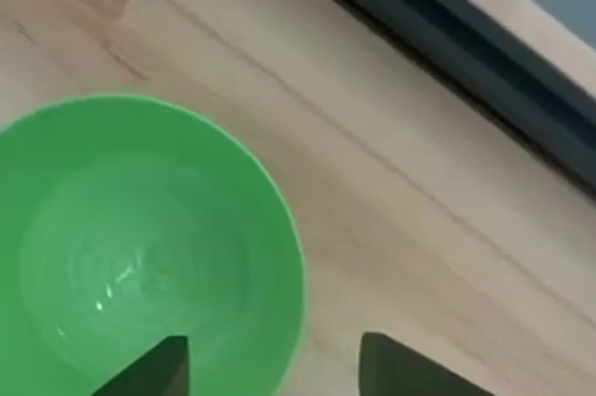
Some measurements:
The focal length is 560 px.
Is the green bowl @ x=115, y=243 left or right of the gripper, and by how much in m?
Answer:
left: 0.052
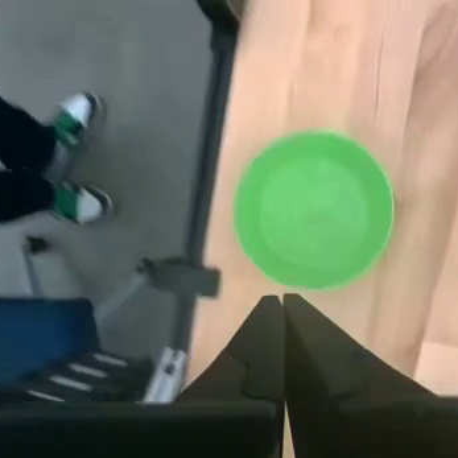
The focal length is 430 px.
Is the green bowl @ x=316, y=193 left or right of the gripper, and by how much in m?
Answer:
right: 0.053
